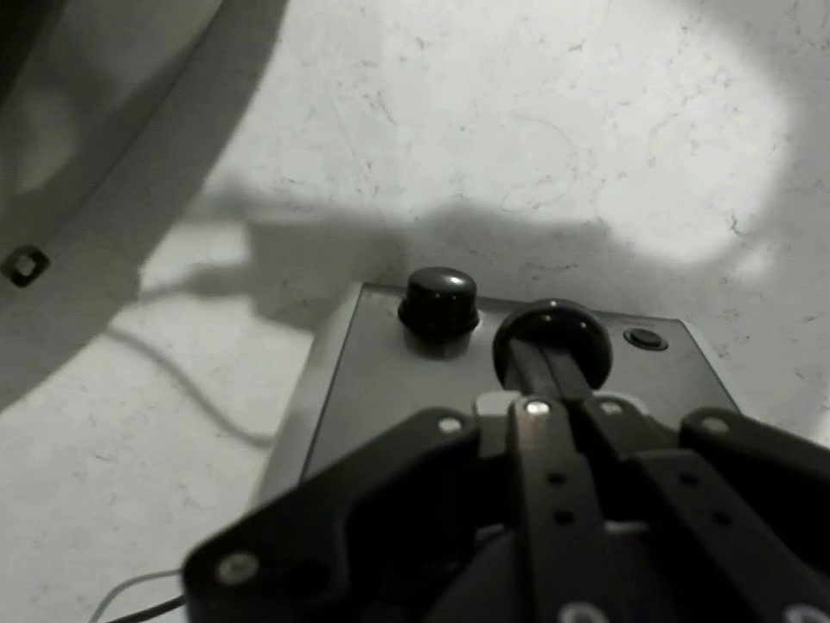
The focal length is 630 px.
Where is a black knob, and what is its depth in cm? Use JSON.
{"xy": [438, 314], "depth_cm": 22.1}
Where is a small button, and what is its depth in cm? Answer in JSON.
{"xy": [642, 338], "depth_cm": 23.2}
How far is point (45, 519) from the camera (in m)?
0.362
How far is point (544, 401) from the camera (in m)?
0.130
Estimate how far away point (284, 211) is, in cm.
26.8
